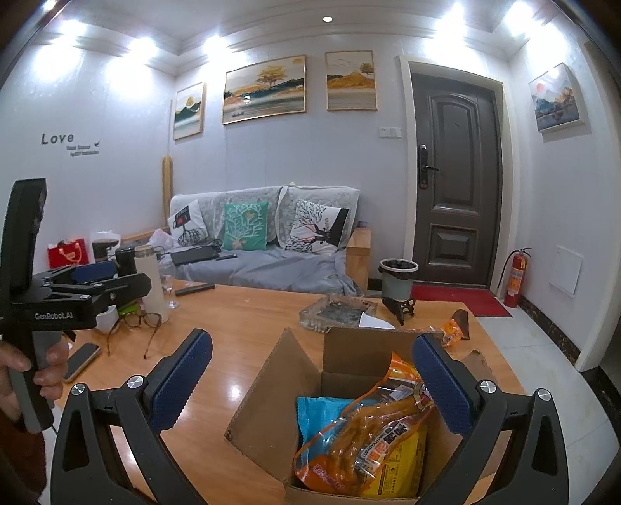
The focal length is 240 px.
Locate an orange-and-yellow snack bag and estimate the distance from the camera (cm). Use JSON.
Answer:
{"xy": [372, 439], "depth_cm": 17.7}

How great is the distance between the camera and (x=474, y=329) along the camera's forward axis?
0.516 meters

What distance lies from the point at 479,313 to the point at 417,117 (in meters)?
1.699

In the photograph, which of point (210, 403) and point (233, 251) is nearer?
point (210, 403)

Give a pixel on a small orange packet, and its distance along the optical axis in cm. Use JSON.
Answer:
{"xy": [452, 330], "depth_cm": 48.0}

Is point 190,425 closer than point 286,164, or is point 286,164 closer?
point 190,425

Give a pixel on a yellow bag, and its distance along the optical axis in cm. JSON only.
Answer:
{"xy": [395, 462], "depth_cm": 16.6}

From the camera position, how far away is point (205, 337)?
0.102m

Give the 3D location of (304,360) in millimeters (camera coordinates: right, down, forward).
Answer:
(-5, 105, 252)

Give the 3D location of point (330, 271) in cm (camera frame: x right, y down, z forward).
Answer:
(11.4, 3.3, 133.4)

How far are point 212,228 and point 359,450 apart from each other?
2.040 m

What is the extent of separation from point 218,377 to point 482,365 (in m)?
0.418

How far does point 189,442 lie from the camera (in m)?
0.240

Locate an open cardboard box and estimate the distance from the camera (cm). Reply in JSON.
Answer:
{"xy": [349, 361], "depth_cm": 25.1}

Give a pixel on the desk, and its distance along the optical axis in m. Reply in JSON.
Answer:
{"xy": [248, 342], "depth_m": 0.503}

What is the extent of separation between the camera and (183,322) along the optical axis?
0.565m

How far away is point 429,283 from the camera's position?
80.33 inches

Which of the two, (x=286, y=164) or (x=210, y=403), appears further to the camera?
(x=286, y=164)

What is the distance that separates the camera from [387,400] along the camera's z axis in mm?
195

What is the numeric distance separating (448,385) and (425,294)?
2.033 metres

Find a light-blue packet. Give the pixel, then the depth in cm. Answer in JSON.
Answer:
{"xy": [318, 411], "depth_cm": 19.6}

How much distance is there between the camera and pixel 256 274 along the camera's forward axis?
1273 mm

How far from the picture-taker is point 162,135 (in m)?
1.876
